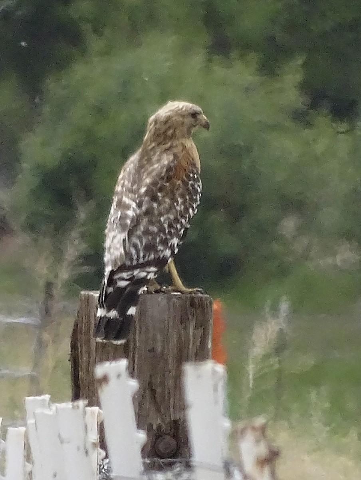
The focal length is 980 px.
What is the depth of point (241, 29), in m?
2.368
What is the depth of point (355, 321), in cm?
231.6
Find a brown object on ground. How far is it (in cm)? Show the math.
Pixel: (148, 361)
Edge pixels: (141, 296), (162, 457)
Size in the image = sqrt((162 - 141)^2 + (457 - 296)^2) = 162 px
Actual size ≈ 24.9 cm
Depth = focal length * actual size / size in the image = 980 * 24.9 / 162 = 150.6 cm
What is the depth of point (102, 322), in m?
1.510
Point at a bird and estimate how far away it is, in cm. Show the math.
Pixel: (150, 214)
Edge pixels: (110, 339), (187, 103)
Size in the image = sqrt((187 - 110)^2 + (339 - 103)^2) = 248 px
Actual size ≈ 46.2 cm
Depth = focal length * actual size / size in the image = 980 * 46.2 / 248 = 182.6 cm
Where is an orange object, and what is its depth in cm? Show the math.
Pixel: (218, 334)
Edge pixels: (217, 300), (219, 363)
Size in the image = sqrt((219 - 217)^2 + (363 - 300)^2) = 63 px
Actual size ≈ 10.7 cm
Depth = focal length * actual size / size in the image = 980 * 10.7 / 63 = 166.4 cm
